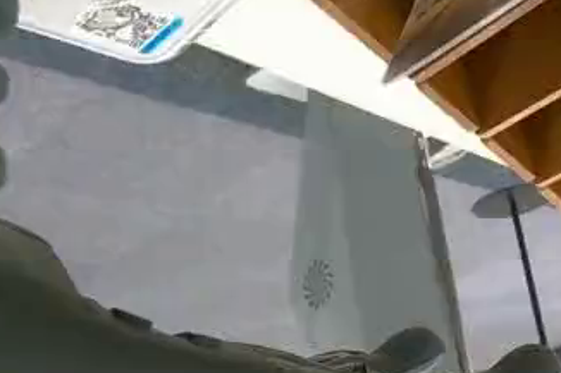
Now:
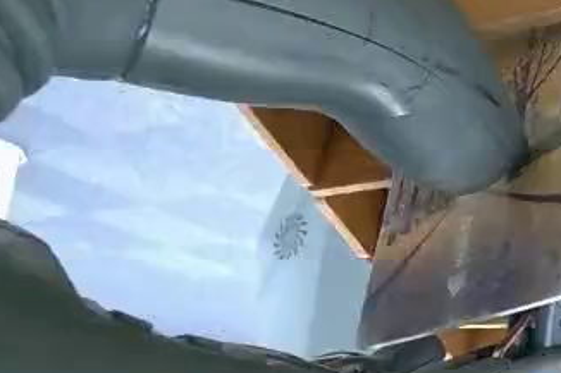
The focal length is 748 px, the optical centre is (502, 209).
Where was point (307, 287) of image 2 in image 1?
[352, 325]
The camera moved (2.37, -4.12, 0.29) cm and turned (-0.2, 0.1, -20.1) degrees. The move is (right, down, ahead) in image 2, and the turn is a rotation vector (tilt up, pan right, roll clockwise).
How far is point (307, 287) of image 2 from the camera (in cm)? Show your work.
Same point in image 1: (352, 325)
Lens distortion: small
With the camera's turn undone = (352, 325) rotated by (0.2, -0.1, 20.1) degrees = (320, 264)
Disparity in y = 264 − 287 = -23 px
Pixels from centre = 264 − 209 = 55 px
Depth = (focal length × move down − pixels from centre × move ahead) ÷ disparity = (748 × (-4.12) − 55 × 0.29) ÷ (-23) = (-3081.76 − 15.95) ÷ (-23) = -3097.71 ÷ (-23) = 134.7 cm
